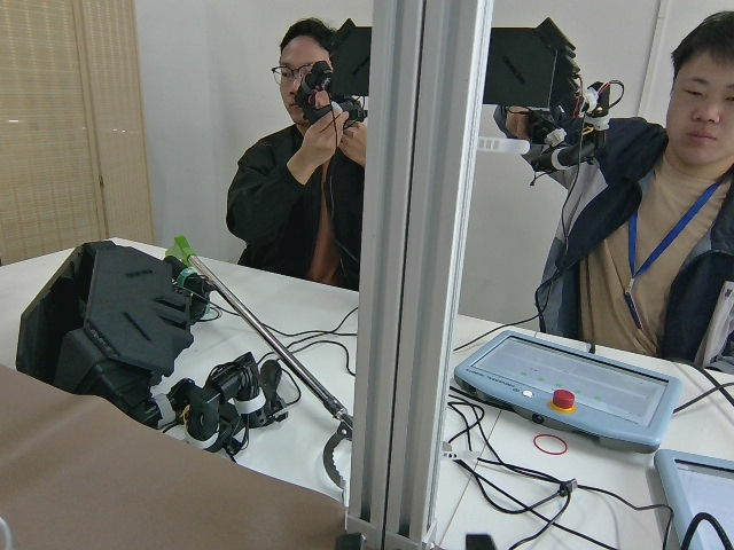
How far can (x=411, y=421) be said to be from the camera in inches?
14.46

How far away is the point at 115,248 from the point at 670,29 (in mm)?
1958

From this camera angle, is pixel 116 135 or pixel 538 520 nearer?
pixel 538 520

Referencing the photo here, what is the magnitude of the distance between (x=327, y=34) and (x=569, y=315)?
2.838 feet

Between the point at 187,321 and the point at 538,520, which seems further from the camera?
the point at 187,321

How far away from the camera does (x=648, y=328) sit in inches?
45.93

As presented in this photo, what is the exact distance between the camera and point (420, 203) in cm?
32.0

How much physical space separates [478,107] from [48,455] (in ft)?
1.606

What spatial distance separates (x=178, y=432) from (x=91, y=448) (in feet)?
0.634

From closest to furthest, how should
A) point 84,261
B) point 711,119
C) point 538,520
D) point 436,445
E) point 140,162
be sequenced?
point 436,445 → point 538,520 → point 84,261 → point 711,119 → point 140,162

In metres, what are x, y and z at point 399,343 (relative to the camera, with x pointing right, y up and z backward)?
(0.021, -0.047, -0.357)

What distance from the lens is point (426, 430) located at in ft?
1.191

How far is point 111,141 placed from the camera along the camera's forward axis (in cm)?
214.0

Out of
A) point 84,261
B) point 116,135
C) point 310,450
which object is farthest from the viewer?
point 116,135

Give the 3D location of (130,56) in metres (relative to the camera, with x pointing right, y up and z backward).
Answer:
(-0.977, 0.890, -2.172)

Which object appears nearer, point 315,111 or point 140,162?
point 315,111

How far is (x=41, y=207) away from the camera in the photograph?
1909 mm

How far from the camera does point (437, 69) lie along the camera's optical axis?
0.293m

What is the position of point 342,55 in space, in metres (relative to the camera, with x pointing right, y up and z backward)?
(-0.049, 0.412, -1.002)

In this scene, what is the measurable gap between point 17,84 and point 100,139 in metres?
0.359

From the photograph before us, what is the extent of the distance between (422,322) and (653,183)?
980 mm

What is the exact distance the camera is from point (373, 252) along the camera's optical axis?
343 mm

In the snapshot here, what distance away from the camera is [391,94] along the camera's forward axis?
0.312m
